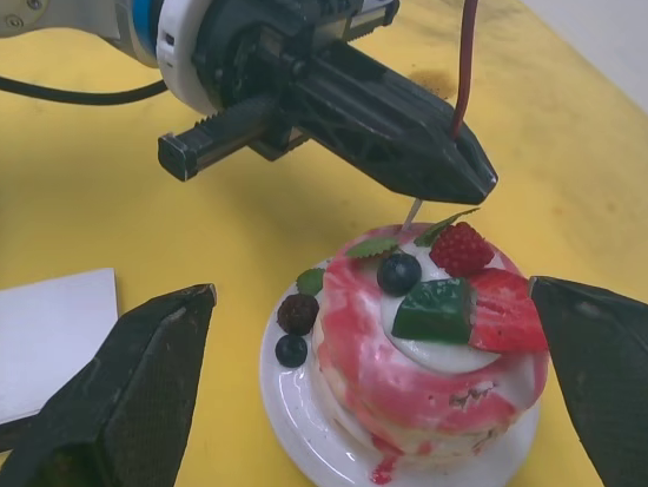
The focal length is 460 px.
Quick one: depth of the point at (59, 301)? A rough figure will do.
about 22 cm

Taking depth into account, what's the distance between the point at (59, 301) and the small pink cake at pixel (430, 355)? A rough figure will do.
about 18 cm

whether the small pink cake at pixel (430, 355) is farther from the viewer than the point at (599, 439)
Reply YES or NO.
YES

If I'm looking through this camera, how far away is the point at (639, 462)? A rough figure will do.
about 7 cm

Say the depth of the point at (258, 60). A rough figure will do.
about 15 cm

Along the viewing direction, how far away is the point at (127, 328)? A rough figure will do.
about 7 cm

